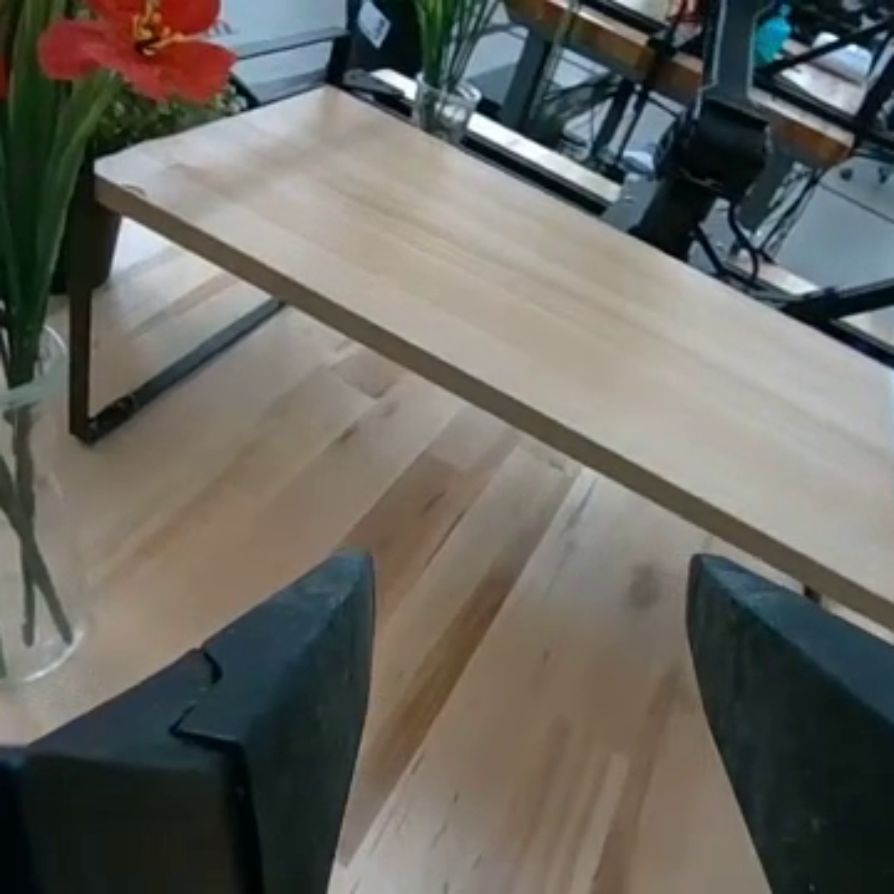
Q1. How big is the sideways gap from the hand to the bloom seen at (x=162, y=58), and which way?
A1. My estimate is 73 millimeters left.

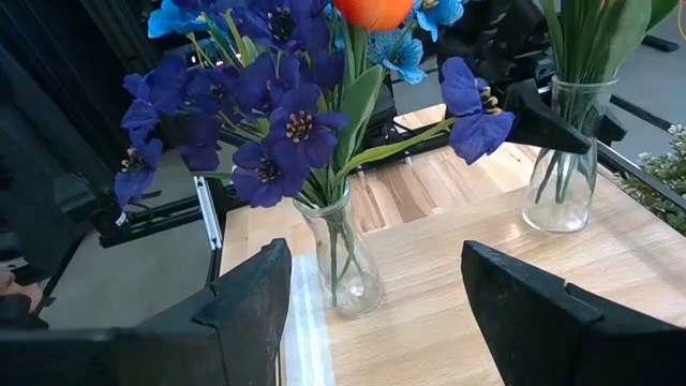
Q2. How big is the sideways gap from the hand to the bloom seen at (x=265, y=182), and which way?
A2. My estimate is 50 millimeters left.

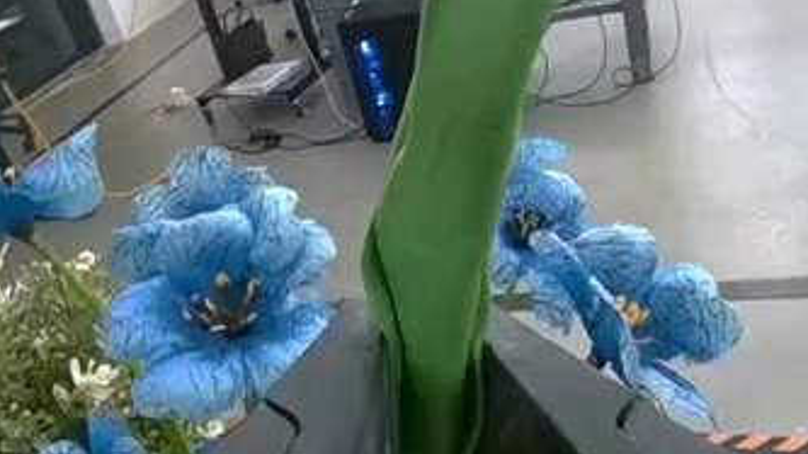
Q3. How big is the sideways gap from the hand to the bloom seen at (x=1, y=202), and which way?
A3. My estimate is 67 millimeters left.

